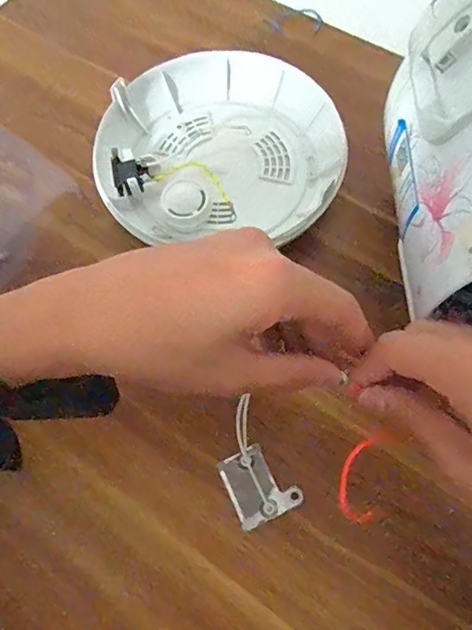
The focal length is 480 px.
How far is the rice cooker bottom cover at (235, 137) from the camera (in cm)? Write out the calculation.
Opposite edges: (91, 153), (348, 153)
True size ~ 22.2 cm
Apparent size = 348 - 91 = 257 px
Depth = focal length * true size / apparent size = 480 * 22.2 / 257 = 41.5 cm
